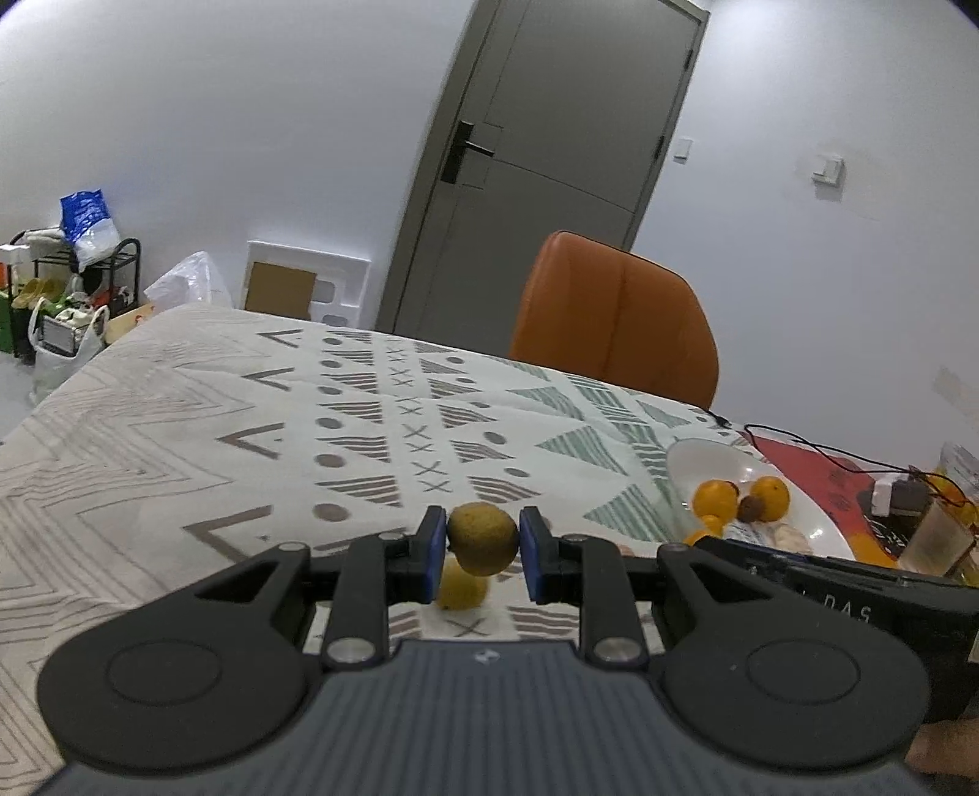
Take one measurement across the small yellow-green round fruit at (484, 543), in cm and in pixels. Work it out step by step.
Real size ≈ 2.2 cm
Edge pixels: (475, 502), (492, 574)
Size in the image = √((492 - 475)² + (574 - 502)²) = 74 px
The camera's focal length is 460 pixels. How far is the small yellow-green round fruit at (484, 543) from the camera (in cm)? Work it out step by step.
Distance from the camera = focal length × real size / size in the image = 460 × 2.2 / 74 = 13.7 cm
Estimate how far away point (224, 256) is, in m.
1.395
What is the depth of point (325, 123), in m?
1.264
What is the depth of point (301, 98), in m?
1.195
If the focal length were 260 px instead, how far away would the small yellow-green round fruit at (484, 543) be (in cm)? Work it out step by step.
Distance from the camera = focal length × real size / size in the image = 260 × 2.2 / 74 = 7.7 cm
